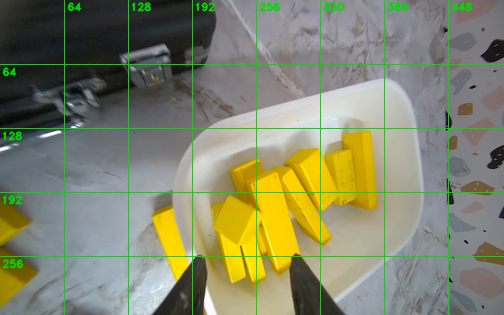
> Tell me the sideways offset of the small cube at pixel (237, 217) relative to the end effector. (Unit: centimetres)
left 1cm
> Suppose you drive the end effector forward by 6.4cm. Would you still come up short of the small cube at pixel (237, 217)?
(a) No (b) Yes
(a) No
